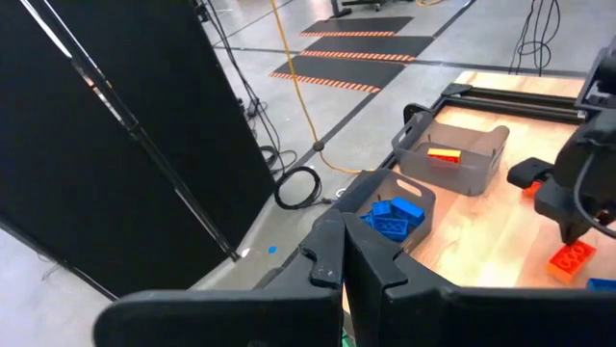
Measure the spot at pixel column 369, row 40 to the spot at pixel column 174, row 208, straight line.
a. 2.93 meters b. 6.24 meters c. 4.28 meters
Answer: a.
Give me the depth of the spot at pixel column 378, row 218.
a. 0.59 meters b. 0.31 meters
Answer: a.
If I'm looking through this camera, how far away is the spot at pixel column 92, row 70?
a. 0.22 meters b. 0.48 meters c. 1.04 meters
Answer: c.
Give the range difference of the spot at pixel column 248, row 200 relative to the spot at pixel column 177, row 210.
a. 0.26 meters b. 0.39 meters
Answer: b.
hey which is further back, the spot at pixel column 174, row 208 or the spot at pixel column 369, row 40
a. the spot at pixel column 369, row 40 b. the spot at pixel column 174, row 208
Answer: a.
